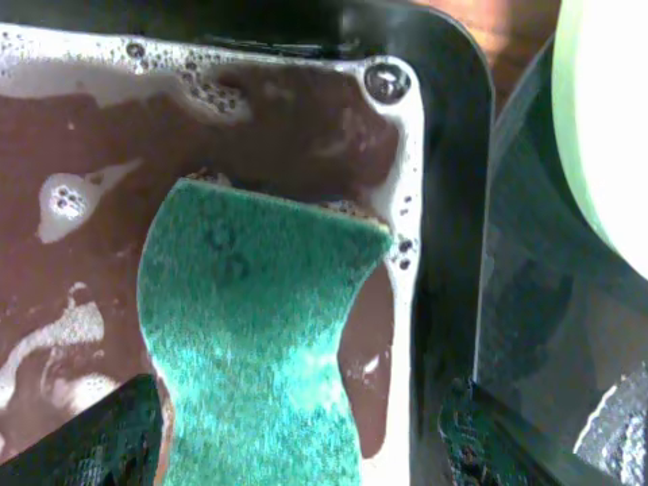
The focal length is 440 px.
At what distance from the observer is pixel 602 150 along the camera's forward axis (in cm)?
15.8

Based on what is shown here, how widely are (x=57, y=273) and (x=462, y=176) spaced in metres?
0.130

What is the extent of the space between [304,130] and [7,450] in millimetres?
138

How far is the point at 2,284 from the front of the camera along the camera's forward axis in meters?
0.126

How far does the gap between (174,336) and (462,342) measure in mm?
91

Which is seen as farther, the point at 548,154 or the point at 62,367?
the point at 548,154

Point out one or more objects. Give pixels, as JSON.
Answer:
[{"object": "green sponge", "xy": [253, 339]}]

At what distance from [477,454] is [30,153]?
139 millimetres

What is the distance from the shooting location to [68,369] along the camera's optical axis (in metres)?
0.132

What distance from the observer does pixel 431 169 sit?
153mm

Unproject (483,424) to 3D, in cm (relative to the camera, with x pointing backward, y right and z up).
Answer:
(-7.6, 2.7, -3.1)

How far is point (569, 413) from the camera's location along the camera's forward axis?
0.618 feet

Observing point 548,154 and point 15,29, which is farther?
point 548,154

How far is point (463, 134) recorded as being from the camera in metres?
0.142

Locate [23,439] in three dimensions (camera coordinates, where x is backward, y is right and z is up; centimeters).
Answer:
(-13.1, -9.4, -6.1)

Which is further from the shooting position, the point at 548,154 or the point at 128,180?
the point at 548,154

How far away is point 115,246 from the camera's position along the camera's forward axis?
0.134m

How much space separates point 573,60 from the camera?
146 mm
